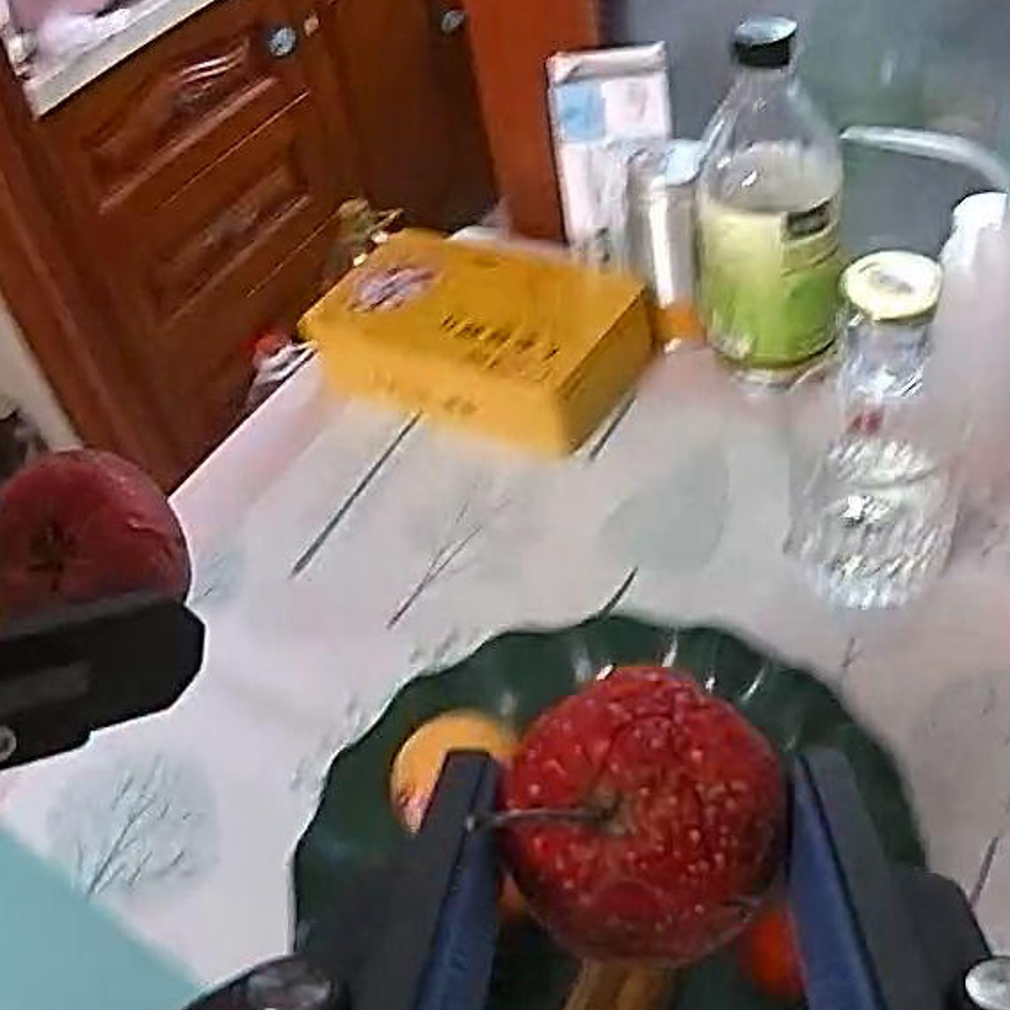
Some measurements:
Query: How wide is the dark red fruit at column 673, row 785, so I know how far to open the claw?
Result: 0.029 m
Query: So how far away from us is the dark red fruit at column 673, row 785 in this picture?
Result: 0.108 m
